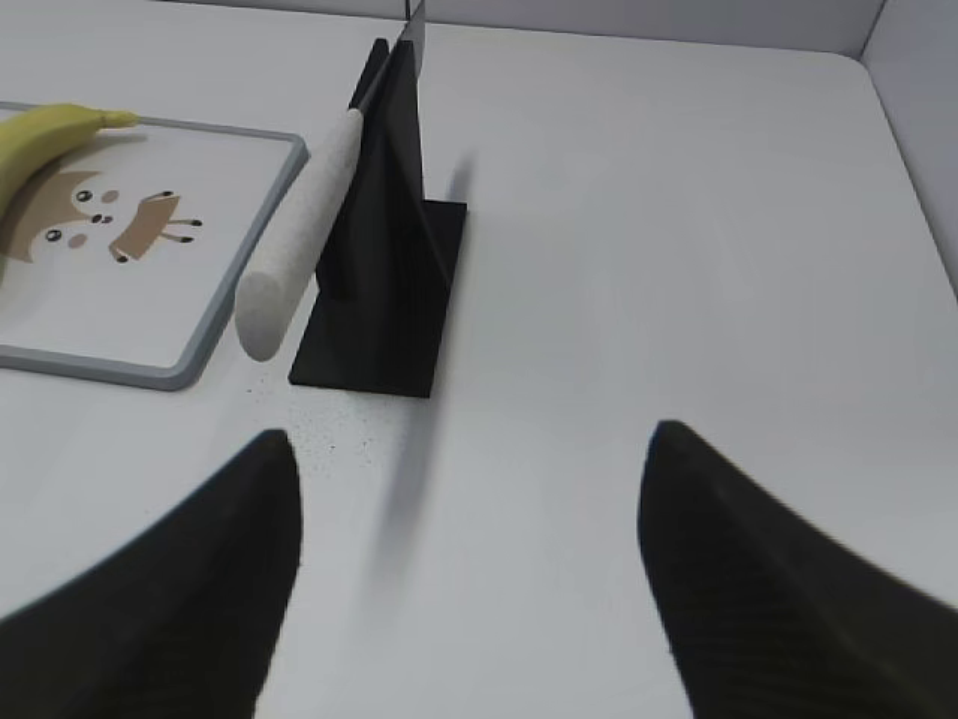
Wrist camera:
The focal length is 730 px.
which one closer to gripper, the knife handle @ (277,273) or the knife stand @ (386,262)? knife handle
